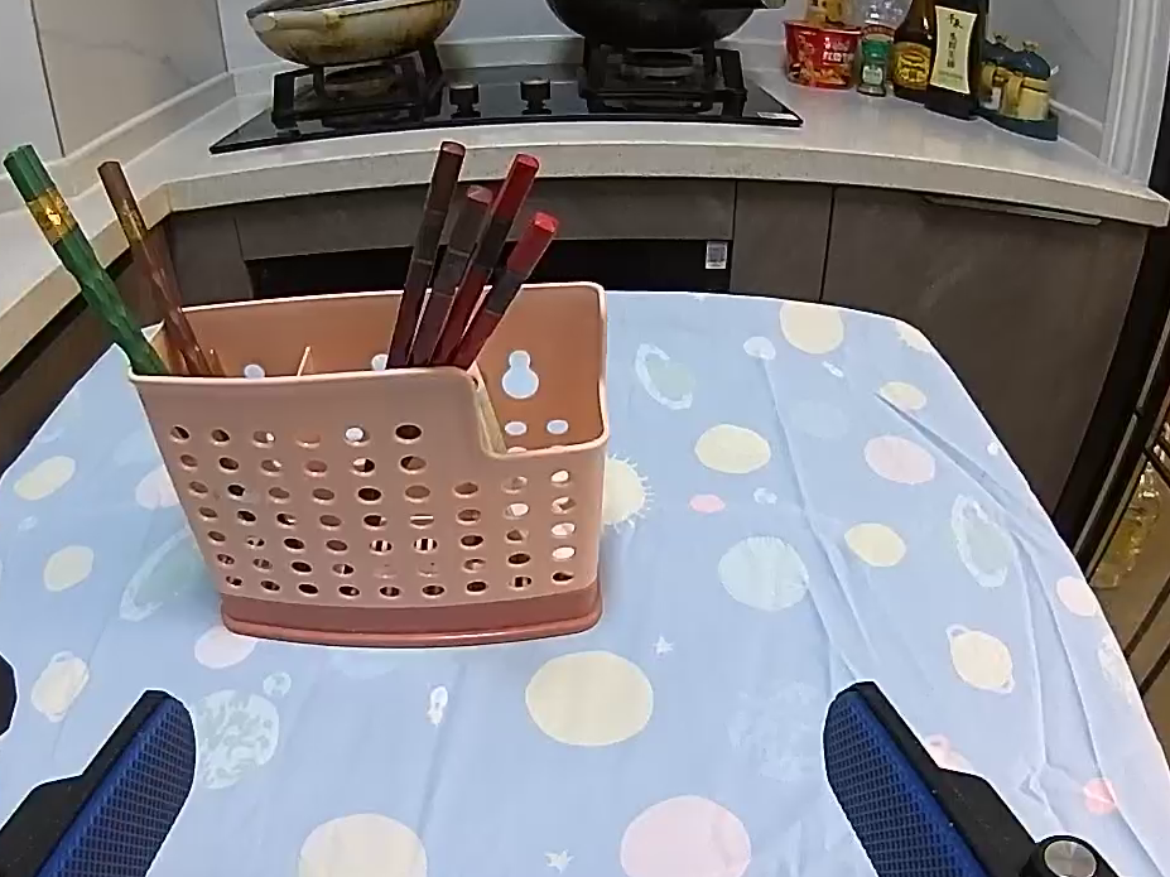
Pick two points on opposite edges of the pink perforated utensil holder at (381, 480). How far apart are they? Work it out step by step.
Real size ≈ 15.7 cm
Edges: (365, 294), (383, 643)
Apparent size = sqrt((383 - 365)^2 + (643 - 294)^2) = 349 px
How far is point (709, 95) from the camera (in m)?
0.93
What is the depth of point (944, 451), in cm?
44.5
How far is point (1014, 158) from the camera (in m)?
0.81
